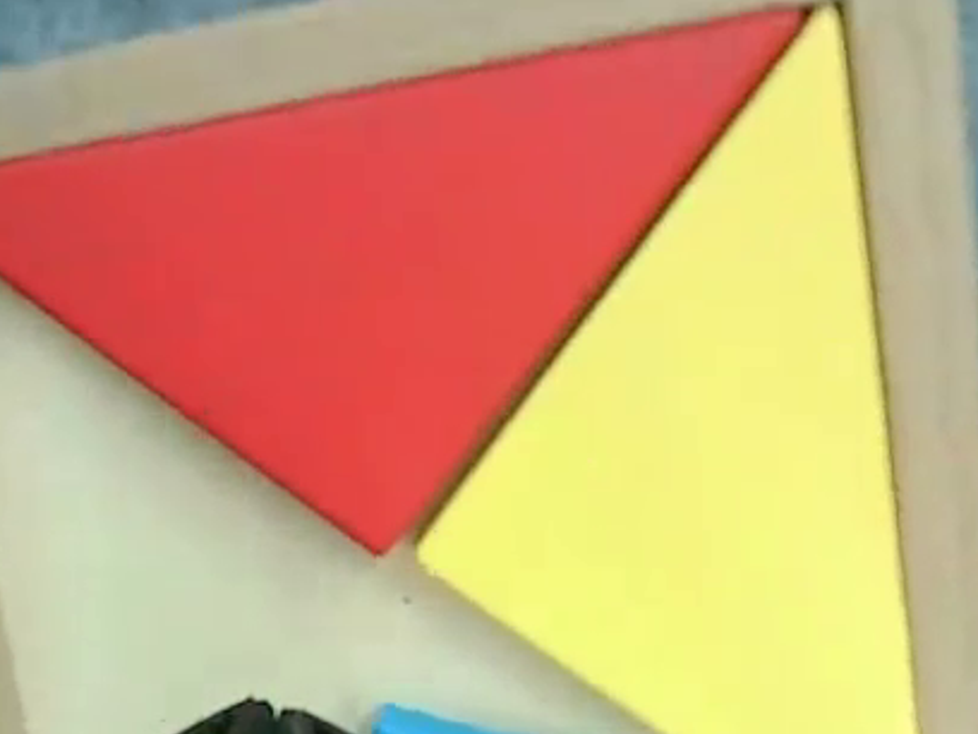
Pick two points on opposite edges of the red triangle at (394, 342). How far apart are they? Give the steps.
Real size: about 4.4 cm
Edges: (345, 95), (427, 509)
Size in the image = sqrt((427 - 345)^2 + (509 - 95)^2) = 422 px
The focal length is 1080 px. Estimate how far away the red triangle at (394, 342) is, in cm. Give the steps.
Depth = focal length * real size / size in the image = 1080 * 4.4 / 422 = 11.3 cm
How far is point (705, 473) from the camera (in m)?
0.11
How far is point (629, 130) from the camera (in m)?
0.11
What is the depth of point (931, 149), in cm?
10.5
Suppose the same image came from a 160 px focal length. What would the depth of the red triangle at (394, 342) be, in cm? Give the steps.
Depth = focal length * real size / size in the image = 160 * 4.4 / 422 = 1.7 cm
